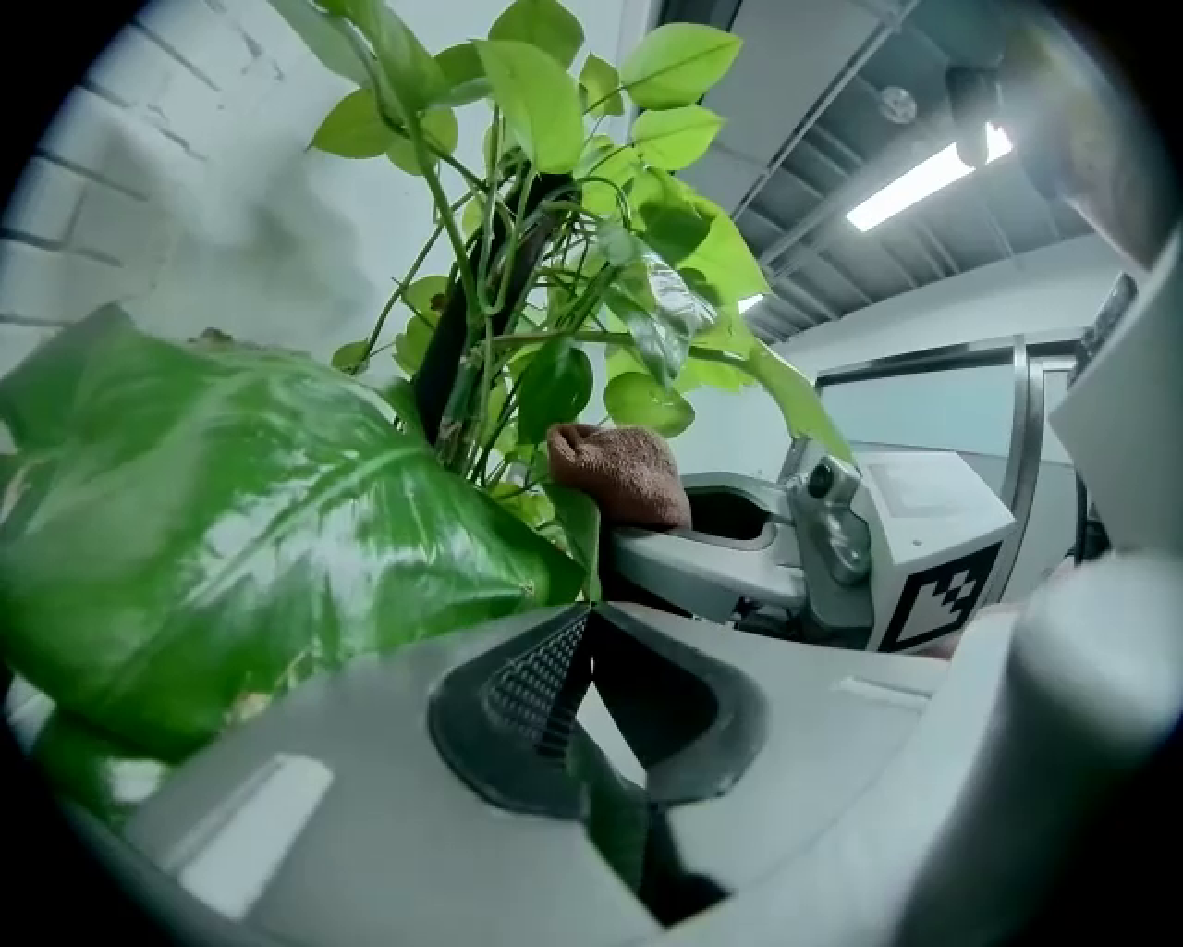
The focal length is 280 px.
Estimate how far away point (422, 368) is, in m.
0.254
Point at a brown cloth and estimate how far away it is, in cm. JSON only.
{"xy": [625, 468], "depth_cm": 11.3}
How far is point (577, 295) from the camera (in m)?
0.326
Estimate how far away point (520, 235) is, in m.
0.233
